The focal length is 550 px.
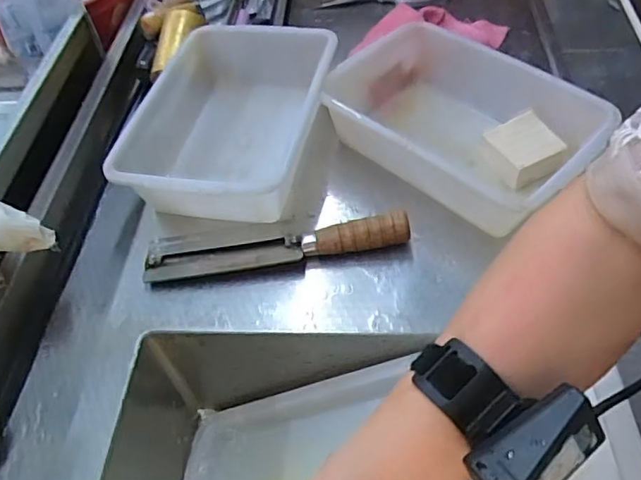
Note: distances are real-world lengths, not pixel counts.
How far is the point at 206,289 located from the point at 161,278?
44mm

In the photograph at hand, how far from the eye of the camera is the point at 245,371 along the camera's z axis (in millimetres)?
577

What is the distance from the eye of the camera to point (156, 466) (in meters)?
0.612

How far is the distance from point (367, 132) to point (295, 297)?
19.1 centimetres

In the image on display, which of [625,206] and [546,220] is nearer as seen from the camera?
[625,206]

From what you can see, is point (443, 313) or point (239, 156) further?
point (239, 156)

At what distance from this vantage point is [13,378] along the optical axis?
50.6 centimetres

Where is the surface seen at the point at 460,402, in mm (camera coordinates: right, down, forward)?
(74, 86, 291)

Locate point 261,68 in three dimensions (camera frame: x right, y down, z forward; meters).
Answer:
(-0.077, -0.223, 0.714)

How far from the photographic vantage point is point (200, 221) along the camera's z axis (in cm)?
59.7

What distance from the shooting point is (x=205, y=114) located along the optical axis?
26.86 inches

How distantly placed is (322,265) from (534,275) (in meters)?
0.287

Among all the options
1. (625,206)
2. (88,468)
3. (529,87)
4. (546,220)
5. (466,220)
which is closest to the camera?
(625,206)

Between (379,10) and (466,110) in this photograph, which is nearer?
(466,110)

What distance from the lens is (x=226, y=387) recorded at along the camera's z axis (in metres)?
0.613

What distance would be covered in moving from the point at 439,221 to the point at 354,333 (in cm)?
15.9

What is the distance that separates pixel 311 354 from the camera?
541 millimetres

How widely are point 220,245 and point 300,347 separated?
0.136m

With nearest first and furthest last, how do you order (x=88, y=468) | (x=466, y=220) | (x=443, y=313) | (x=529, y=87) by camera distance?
(x=88, y=468) → (x=443, y=313) → (x=466, y=220) → (x=529, y=87)

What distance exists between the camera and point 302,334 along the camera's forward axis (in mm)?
514

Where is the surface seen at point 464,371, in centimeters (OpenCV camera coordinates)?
(7.7, 7.1, 29.6)

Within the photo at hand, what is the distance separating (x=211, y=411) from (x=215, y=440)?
0.037 metres

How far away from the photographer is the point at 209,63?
2.320 feet
